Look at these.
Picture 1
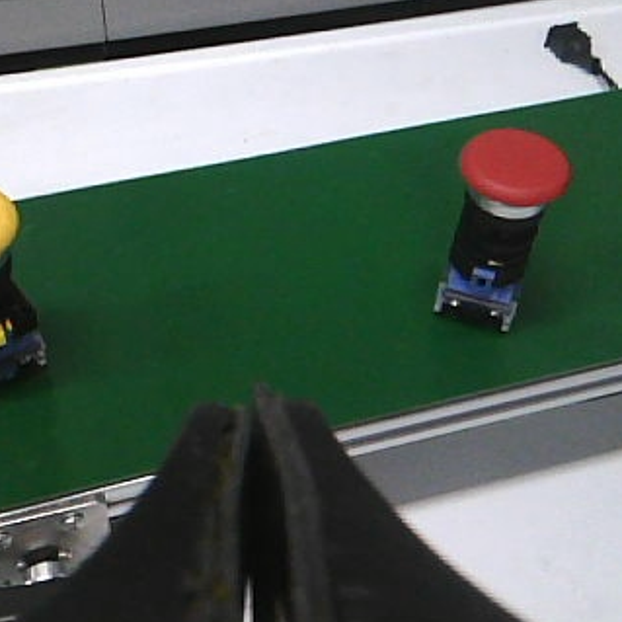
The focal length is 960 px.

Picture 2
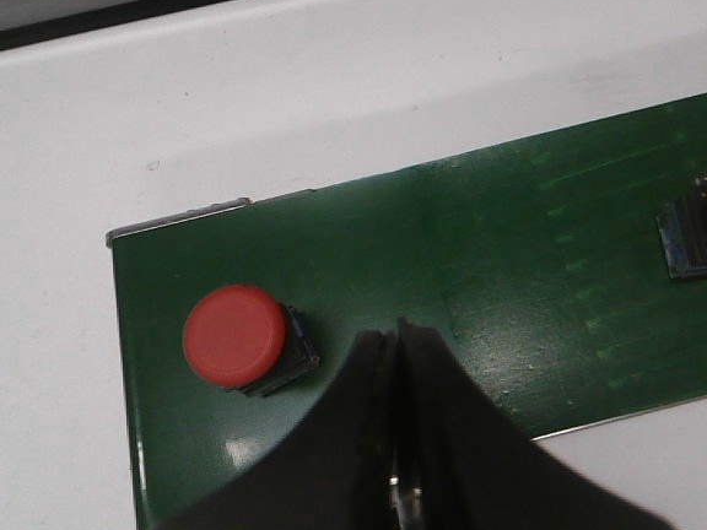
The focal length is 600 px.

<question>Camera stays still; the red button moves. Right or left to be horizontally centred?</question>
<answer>right</answer>
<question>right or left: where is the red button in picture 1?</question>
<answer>right</answer>
